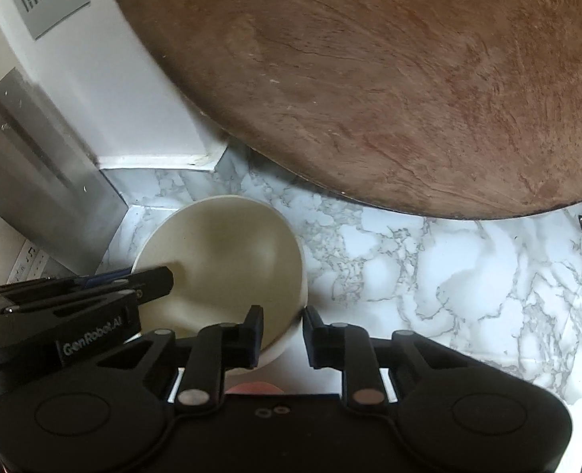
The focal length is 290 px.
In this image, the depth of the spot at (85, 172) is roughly 8.8 inches.
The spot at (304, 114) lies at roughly 6.1 inches from the camera.
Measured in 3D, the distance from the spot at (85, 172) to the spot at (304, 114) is 8.2 inches.
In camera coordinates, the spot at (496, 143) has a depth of 5.6 inches.
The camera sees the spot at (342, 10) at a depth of 3.8 inches.
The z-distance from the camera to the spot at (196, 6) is 3.8 inches.
